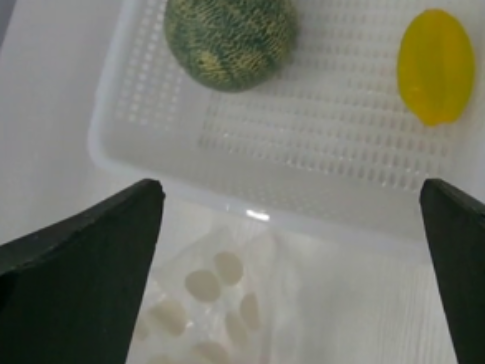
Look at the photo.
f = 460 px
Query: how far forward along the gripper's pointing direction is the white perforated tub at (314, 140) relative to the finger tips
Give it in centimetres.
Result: 18.5 cm.
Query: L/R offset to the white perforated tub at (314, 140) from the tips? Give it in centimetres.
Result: Right by 1.6 cm.
